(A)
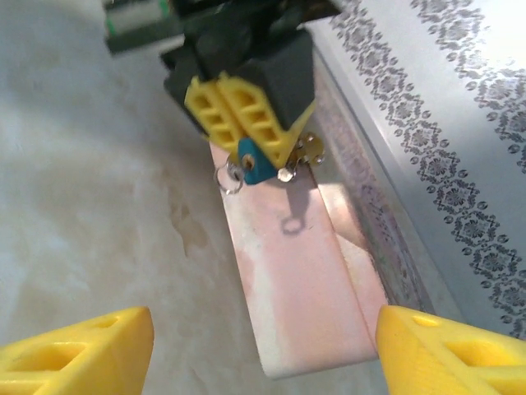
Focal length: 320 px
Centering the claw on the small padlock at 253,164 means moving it 0.005 m to the left and 0.015 m up.
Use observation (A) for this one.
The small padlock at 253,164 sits 0.172 m from the camera.
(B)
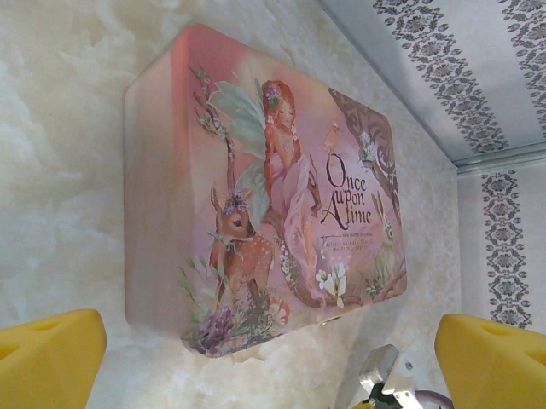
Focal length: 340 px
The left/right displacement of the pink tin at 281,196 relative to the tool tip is 0.007 m to the right.
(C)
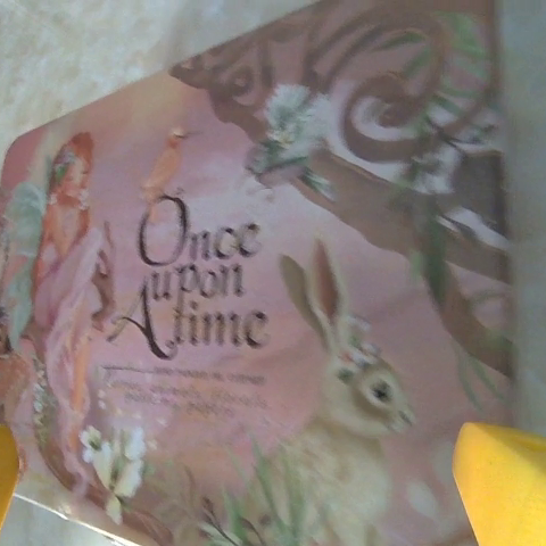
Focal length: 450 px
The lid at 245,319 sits 0.051 m from the gripper's fingertips.
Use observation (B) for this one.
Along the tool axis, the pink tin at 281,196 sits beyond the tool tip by 0.125 m.
